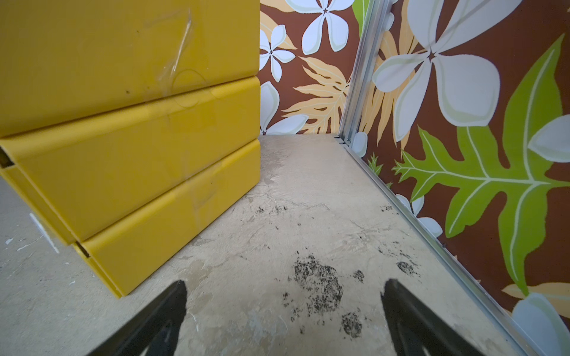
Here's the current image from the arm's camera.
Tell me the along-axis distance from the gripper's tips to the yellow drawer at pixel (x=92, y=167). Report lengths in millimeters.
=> 47 millimeters.
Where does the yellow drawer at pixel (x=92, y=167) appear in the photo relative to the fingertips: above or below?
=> Above.
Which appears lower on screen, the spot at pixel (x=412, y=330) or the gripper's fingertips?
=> The spot at pixel (x=412, y=330).
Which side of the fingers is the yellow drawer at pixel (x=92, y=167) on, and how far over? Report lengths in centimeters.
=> Left by 11.7 centimeters.
